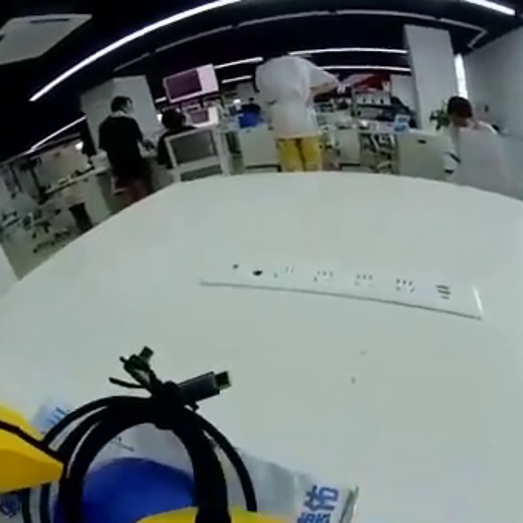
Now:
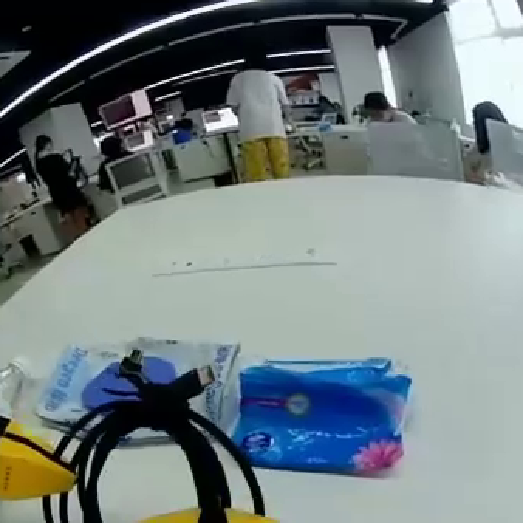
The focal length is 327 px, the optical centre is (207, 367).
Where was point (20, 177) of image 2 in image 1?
[79, 144]
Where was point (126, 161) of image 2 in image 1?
[187, 136]
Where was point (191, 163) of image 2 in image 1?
[254, 148]
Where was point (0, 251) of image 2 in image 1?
[48, 216]
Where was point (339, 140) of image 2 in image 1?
[415, 143]
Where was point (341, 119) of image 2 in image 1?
[413, 124]
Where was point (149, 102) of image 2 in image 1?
[216, 81]
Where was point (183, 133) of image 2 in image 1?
[249, 117]
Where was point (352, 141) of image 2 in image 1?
[429, 147]
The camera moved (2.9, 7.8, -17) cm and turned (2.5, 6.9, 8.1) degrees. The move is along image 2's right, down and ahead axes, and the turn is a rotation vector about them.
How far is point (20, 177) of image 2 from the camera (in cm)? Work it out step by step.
Match in image 1: (79, 144)
Lens distortion: too large to triangulate
Depth by eye: about 425.4 cm
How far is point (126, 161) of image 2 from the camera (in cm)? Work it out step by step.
Match in image 1: (187, 136)
Lens distortion: too large to triangulate
Depth by eye: about 244.9 cm
